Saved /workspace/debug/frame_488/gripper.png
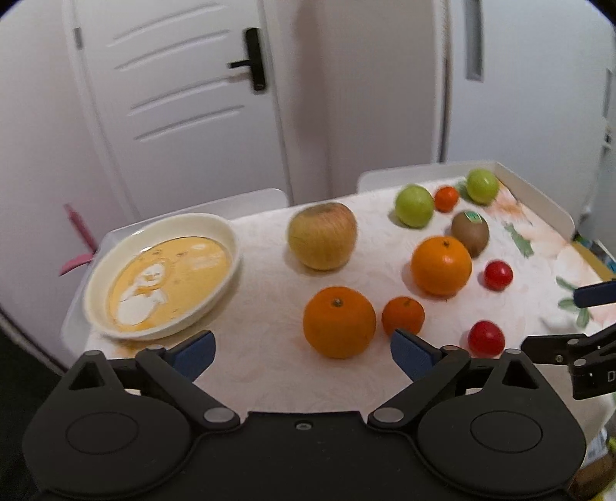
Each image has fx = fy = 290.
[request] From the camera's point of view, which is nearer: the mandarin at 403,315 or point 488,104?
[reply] That's the mandarin at 403,315.
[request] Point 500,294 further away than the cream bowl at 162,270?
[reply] no
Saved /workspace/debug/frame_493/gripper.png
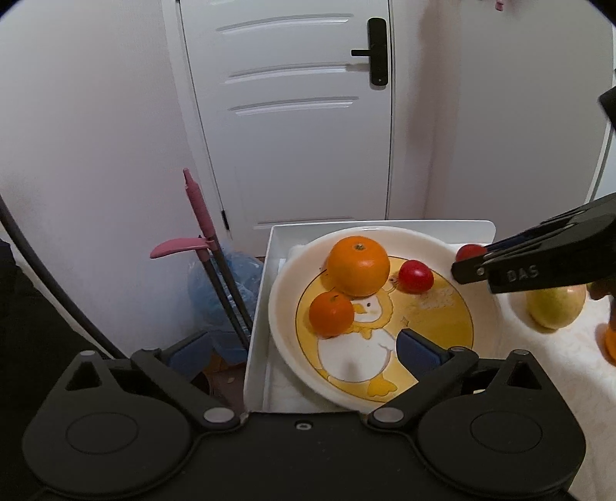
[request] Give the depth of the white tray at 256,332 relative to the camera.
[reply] It's 20.7cm away.
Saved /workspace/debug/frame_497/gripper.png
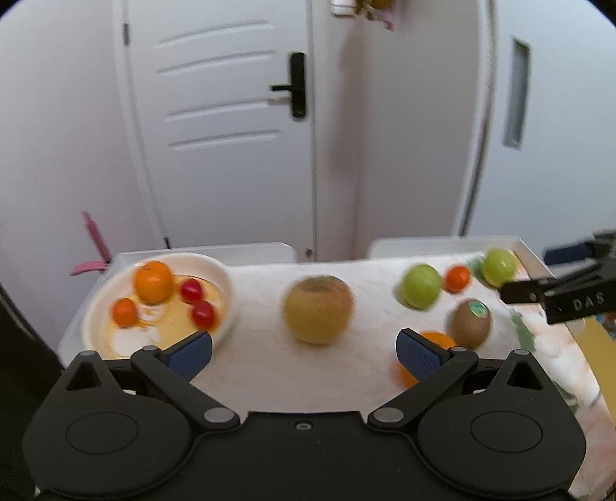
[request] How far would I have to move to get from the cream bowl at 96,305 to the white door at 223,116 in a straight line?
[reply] That's roughly 99.3cm.
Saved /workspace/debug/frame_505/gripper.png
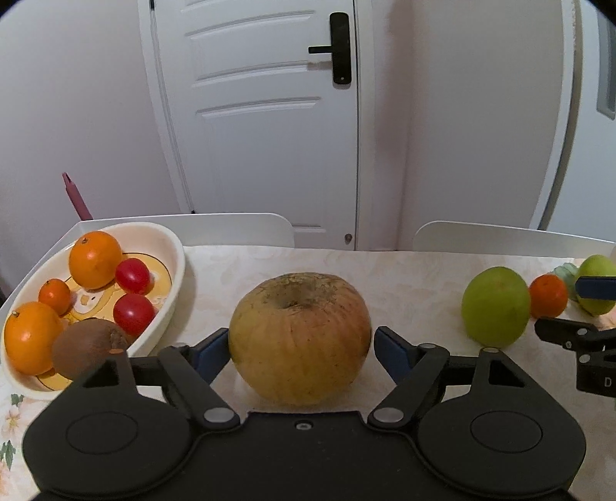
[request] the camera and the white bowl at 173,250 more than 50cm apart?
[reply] no
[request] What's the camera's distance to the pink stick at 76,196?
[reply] About 36.5cm from the camera.
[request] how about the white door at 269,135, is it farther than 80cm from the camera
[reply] yes
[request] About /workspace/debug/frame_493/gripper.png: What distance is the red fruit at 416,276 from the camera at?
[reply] About 25.6cm.
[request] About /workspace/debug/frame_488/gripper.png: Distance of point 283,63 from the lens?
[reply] It's about 93.7cm away.
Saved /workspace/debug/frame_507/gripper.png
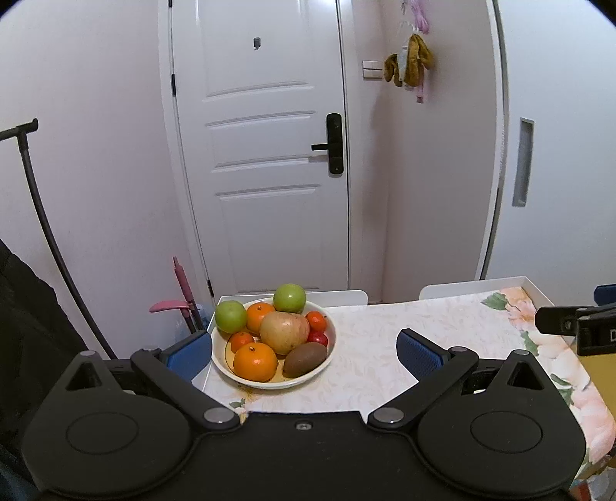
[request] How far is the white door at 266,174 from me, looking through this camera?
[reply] Around 126.9cm.
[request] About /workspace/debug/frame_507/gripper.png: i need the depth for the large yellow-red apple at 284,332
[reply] Roughly 40.2cm from the viewpoint.
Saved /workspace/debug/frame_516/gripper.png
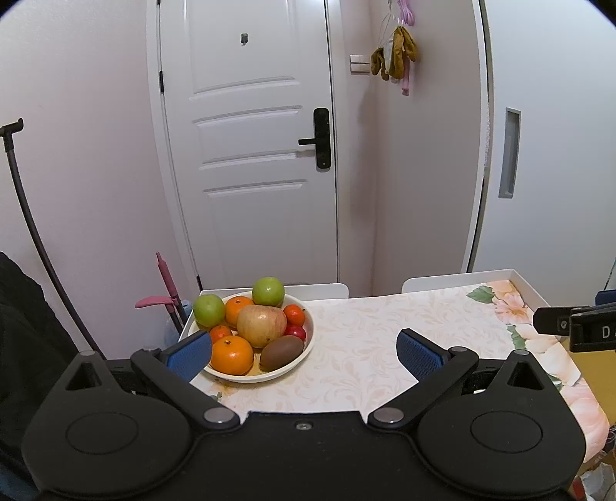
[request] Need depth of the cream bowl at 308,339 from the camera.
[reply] Its depth is about 42.6cm.
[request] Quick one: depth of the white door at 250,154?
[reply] Around 122.0cm.
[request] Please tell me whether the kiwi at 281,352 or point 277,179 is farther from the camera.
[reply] My answer is point 277,179.
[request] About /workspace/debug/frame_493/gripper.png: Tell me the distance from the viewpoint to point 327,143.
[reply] I'd estimate 108.6cm.
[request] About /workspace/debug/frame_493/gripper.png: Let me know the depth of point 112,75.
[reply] Roughly 51.5cm.
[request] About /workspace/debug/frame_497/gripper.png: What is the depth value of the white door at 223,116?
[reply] The camera is 103.1cm from the white door at 223,116.
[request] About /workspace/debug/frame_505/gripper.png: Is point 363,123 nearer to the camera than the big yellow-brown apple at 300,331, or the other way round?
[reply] The big yellow-brown apple at 300,331, it seems.
